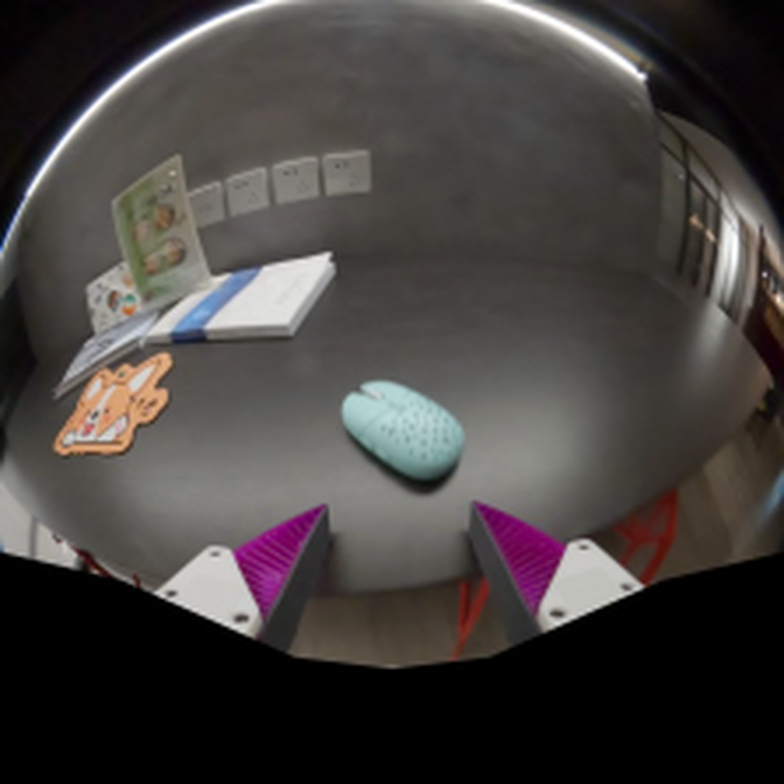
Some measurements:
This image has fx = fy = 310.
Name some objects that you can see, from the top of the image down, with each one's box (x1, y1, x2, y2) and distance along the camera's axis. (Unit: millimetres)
white wall socket: [322, 150, 371, 196]; 477 mm
white wall socket: [273, 158, 318, 203]; 469 mm
white wall socket: [228, 168, 270, 217]; 464 mm
white wall socket: [189, 182, 224, 228]; 455 mm
white book: [147, 252, 336, 343]; 416 mm
light blue computer mouse: [343, 382, 466, 480]; 213 mm

